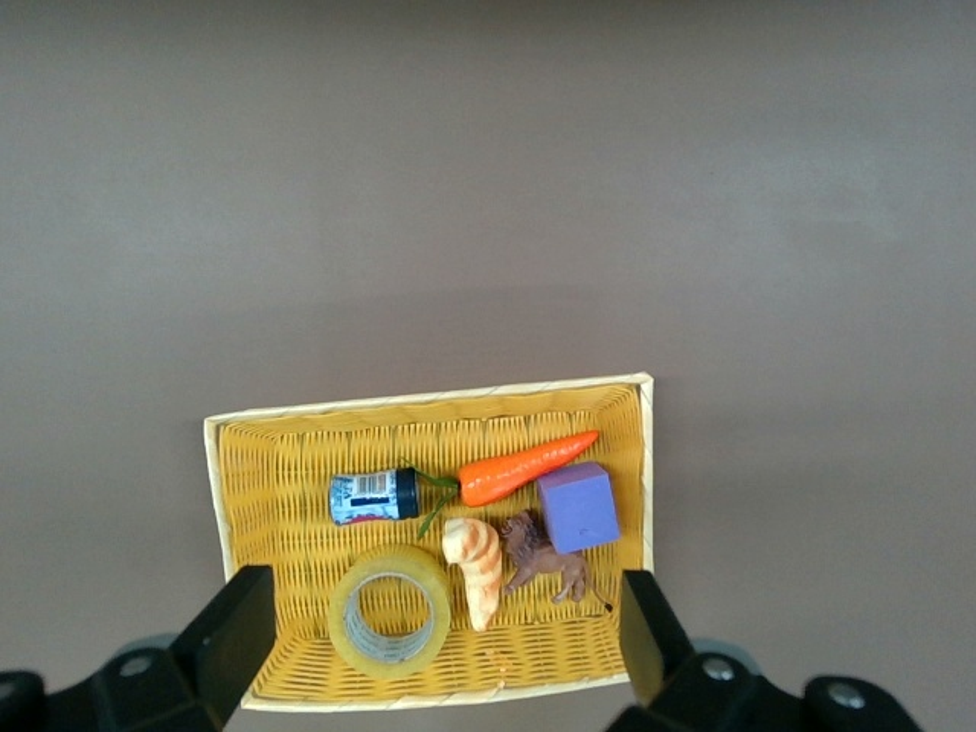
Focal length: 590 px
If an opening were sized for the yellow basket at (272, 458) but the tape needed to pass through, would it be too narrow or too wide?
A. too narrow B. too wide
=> B
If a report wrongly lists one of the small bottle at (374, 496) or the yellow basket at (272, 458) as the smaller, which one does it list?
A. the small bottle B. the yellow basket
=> B
